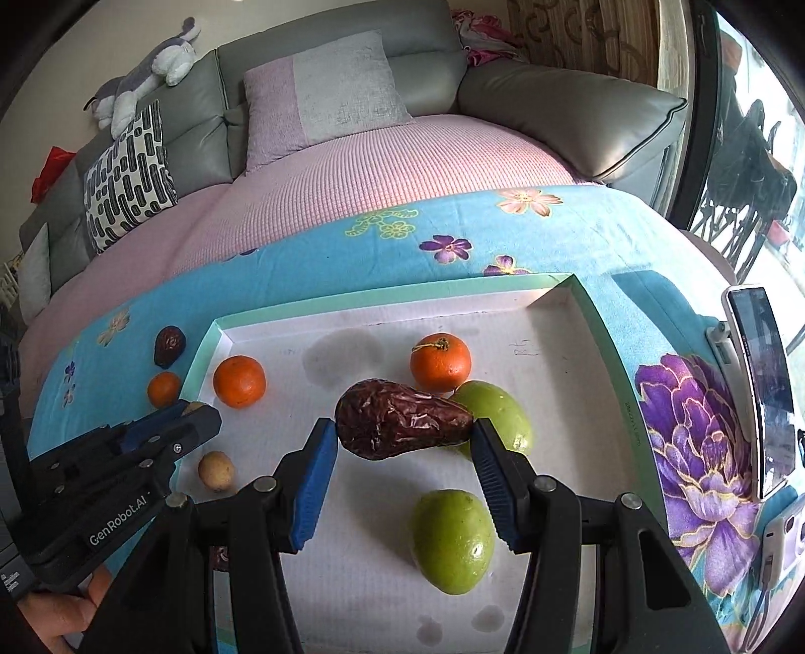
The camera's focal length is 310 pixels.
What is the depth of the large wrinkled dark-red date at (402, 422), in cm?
12.3
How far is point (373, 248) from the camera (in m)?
0.29
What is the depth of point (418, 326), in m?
0.22
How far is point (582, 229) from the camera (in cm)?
26.6
